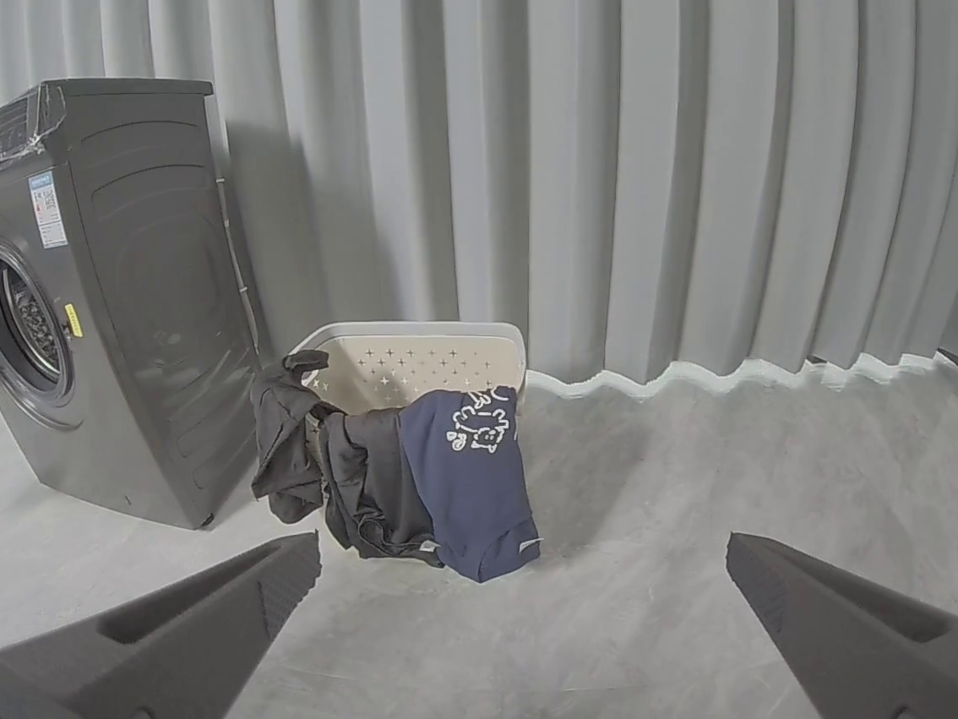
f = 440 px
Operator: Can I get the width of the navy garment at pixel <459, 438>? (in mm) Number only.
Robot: 136
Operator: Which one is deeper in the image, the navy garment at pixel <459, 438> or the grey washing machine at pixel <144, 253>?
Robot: grey washing machine
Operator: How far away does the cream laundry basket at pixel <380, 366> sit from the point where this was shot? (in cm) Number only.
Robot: 81.0
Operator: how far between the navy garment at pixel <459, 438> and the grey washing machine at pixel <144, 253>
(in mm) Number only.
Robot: 630
